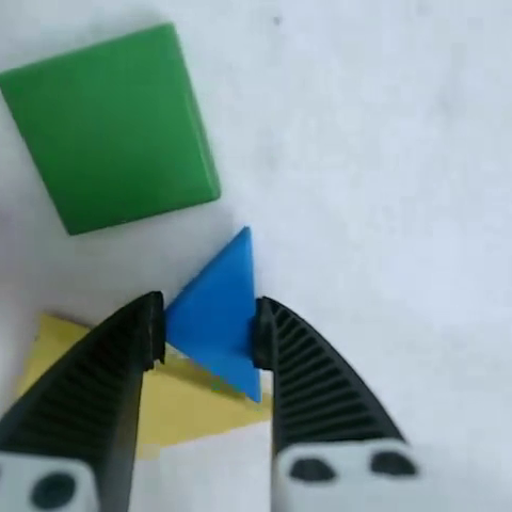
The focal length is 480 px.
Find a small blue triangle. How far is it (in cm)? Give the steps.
Location: (222, 293)
Edge pixels: (165, 318), (254, 314)
Size in the image = √((254 − 165)² + (318 − 314)²) = 89 px
Physical size ≈ 2.2 cm
Distance from the camera = focal length × physical size ÷ size in the image = 480 × 2.2 ÷ 89 = 11.9 cm
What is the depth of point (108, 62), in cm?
9.2
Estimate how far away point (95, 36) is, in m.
0.099
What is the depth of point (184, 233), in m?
0.116
